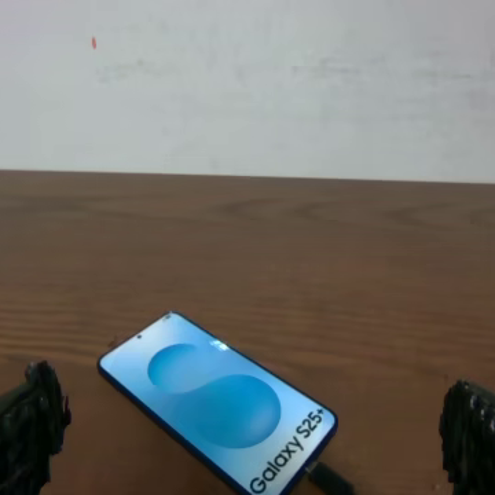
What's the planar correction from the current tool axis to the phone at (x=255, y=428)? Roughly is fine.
Right by 0cm, then down by 14cm.

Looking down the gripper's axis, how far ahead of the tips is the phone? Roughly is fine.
~12cm.

